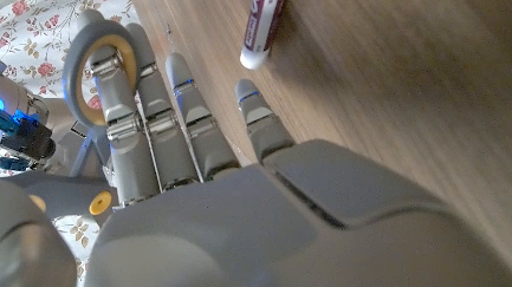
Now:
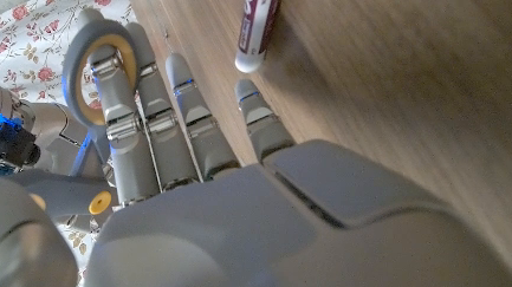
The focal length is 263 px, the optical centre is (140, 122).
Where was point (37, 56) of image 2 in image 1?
[37, 51]
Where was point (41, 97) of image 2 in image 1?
[42, 92]
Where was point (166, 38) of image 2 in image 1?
[168, 34]
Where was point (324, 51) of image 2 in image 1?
[328, 49]
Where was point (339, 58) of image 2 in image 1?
[343, 56]
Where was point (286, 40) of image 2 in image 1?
[291, 38]
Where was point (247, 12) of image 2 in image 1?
[254, 10]
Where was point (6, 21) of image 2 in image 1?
[6, 16]
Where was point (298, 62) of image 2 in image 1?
[302, 59]
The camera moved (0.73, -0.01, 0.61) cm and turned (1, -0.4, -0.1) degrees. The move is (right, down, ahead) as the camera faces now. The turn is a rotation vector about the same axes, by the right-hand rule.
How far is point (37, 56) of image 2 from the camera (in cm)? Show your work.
In image 1: (37, 51)
Lens distortion: small, but non-square pixels can throw off triangulation
Depth ≈ 89.0 cm
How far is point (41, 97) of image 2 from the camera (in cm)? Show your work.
In image 1: (42, 92)
Lens distortion: small
Corrected for the turn = (42, 92) rotated by (-1, 0.4, 0.1) degrees = (44, 97)
Disparity in x = 44 - 41 = 3 px, too small to triangulate
Depth ≈ 82.6 cm
